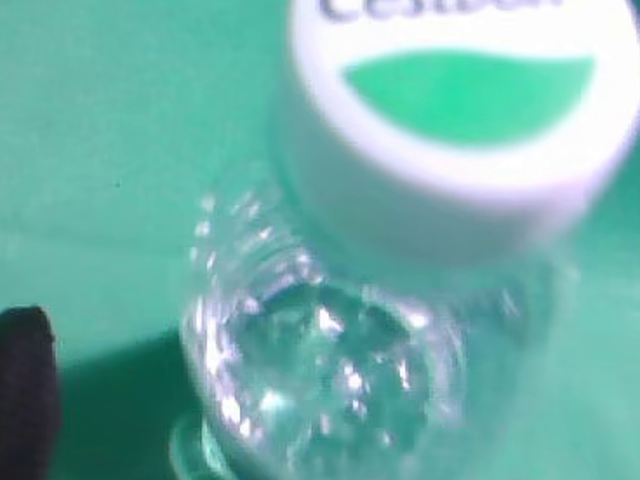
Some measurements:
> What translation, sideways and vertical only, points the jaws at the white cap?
right by 7 millimeters, up by 53 millimeters
